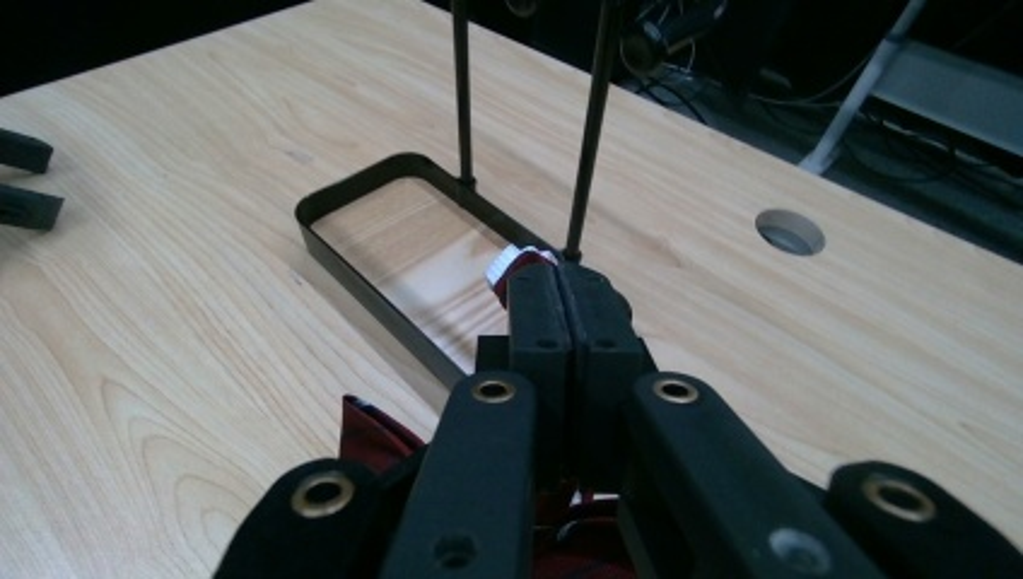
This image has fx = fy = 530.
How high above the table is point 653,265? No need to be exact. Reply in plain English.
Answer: Its height is 0in.
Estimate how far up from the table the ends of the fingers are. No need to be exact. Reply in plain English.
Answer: The tips are 6in up.
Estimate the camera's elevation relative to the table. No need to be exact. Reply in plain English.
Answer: It's 10in up.
